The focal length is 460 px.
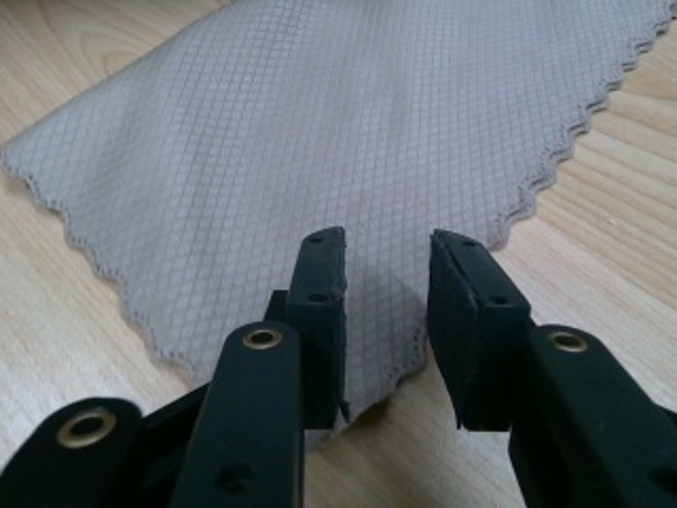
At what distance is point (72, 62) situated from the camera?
15.6cm

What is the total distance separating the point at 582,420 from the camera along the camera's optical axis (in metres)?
0.05

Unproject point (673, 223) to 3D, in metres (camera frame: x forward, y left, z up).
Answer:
(0.126, -0.094, 0.009)

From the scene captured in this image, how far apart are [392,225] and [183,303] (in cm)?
5.7

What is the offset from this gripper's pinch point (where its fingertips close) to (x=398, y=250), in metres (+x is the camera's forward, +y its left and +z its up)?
(0.008, -0.004, 0.007)

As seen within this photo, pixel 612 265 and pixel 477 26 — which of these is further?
pixel 477 26

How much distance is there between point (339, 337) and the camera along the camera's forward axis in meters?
0.08

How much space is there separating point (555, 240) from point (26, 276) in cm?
13.8

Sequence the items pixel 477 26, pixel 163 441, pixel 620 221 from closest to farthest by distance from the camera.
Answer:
pixel 163 441, pixel 620 221, pixel 477 26

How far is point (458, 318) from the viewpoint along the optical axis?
0.08 metres

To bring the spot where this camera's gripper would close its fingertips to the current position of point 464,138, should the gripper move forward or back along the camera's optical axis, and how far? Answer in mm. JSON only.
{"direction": "forward", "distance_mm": 29}

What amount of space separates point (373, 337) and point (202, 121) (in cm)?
8.8

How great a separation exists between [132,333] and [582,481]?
97 millimetres

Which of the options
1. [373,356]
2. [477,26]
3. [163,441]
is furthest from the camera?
[477,26]

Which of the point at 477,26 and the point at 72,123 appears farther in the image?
the point at 477,26

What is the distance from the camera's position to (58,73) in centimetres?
15.4

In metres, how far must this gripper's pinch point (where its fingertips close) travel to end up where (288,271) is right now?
0.03

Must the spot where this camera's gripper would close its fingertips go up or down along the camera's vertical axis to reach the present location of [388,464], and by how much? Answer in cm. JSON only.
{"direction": "down", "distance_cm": 3.8}

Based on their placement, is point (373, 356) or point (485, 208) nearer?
point (373, 356)

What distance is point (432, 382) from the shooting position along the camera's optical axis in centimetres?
10.4

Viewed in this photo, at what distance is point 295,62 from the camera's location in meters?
0.16

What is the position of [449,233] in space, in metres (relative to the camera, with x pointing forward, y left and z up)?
(0.094, -0.023, 0.004)

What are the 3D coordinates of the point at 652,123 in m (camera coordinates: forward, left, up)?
(0.145, -0.102, 0.042)

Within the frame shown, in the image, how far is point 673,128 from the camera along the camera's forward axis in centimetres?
14.4

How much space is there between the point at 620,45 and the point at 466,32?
0.06m

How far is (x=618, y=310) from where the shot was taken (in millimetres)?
113

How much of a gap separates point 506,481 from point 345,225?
71 mm
